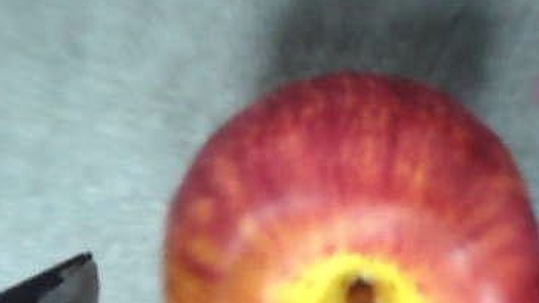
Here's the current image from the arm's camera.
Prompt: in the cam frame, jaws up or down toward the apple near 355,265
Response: up

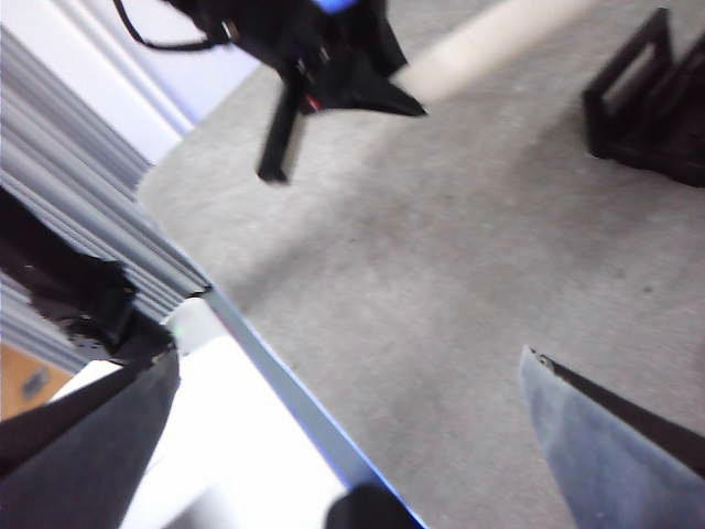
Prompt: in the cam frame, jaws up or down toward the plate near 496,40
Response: up

